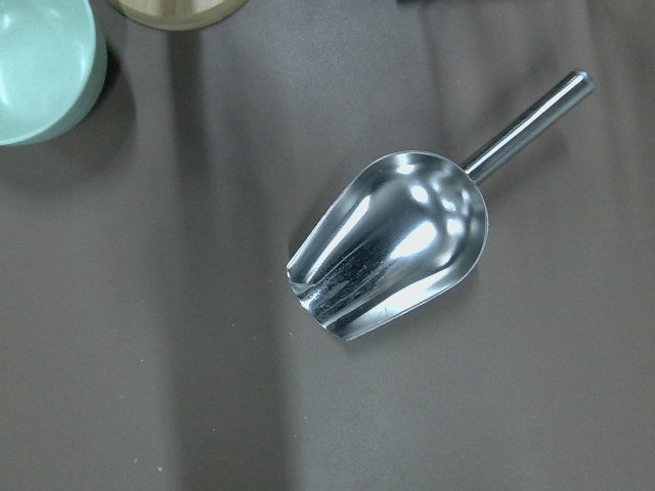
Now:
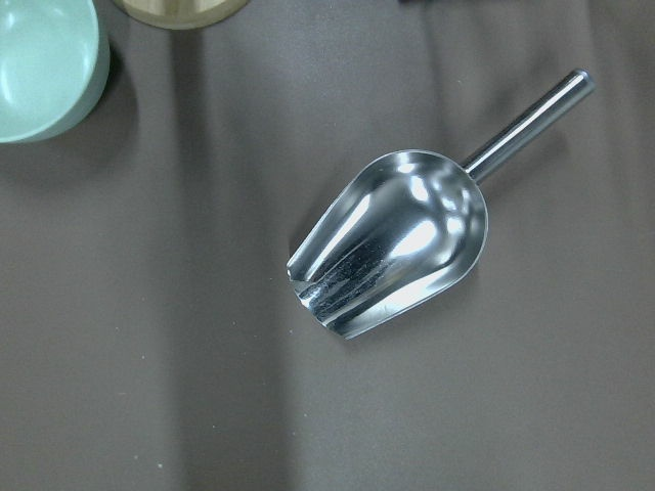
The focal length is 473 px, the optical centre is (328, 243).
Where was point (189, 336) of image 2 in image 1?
[189, 338]
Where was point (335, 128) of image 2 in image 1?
[334, 129]
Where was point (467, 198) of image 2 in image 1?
[467, 199]
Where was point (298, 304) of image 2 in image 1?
[298, 306]
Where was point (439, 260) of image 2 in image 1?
[439, 261]
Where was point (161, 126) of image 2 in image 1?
[159, 127]
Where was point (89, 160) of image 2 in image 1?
[87, 162]
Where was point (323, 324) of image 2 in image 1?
[323, 326]
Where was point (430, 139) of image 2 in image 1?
[429, 140]
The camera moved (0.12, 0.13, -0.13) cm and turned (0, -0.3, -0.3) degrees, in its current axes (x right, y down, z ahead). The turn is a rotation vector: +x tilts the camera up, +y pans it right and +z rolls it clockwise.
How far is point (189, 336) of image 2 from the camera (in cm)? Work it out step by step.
Same point in image 1: (189, 338)
Lens distortion: small
With the camera's turn undone = (189, 338) rotated by (0, 0.3, 0.3) degrees = (191, 337)
Parallax in x = 191 - 189 = 2 px, too small to triangulate
Depth by eye ≈ 35.7 cm
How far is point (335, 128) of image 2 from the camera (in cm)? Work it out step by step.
Same point in image 1: (334, 129)
Lens distortion: small
With the camera's turn undone = (334, 129) rotated by (0, 0.3, 0.3) degrees = (337, 129)
Parallax in x = 337 - 335 = 2 px, too small to triangulate
Depth by eye ≈ 35.4 cm
